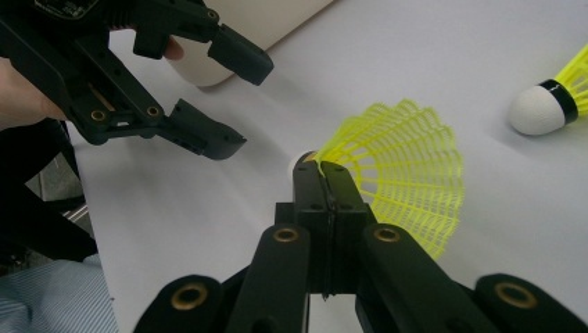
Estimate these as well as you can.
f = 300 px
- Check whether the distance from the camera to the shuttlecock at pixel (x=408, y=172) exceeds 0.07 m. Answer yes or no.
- Yes
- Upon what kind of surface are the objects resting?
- A plain white tabletop
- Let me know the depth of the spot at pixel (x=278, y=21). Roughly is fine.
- 0.27 m
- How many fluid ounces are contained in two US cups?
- Two US cups contain 16 US fluid ounces.
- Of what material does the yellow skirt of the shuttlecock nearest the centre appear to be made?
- It appears to be made of plastic mesh.
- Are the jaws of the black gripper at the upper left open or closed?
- The jaws of that gripper are open.
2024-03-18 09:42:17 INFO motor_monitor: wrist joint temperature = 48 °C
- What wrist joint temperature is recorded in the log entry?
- 48 °C
